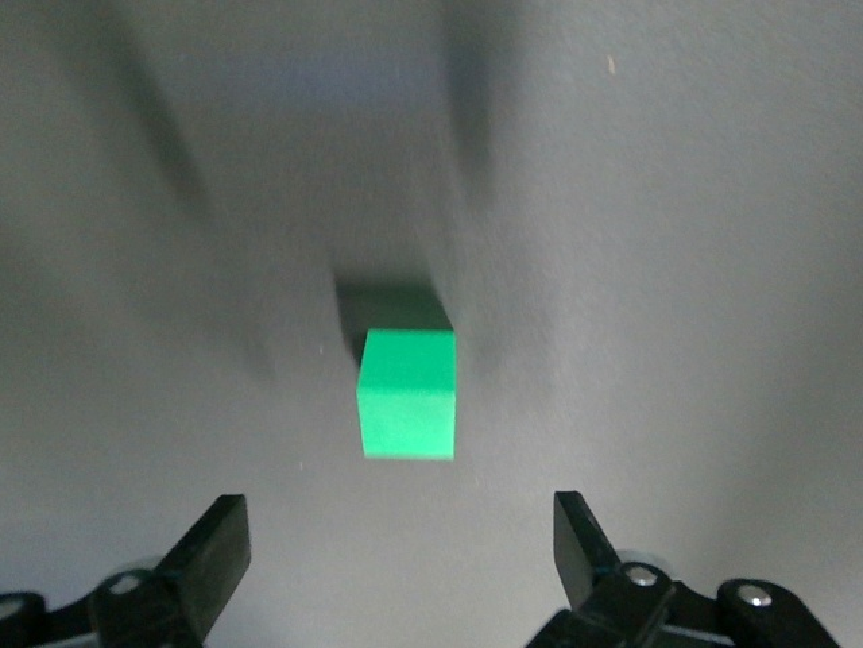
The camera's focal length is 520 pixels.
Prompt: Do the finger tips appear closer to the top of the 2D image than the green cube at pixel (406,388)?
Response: no

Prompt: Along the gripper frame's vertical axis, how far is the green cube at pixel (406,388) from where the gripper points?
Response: 4.0 cm up

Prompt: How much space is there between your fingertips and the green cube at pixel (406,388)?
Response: 4.6 cm

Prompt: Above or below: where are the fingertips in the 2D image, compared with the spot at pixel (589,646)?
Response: above

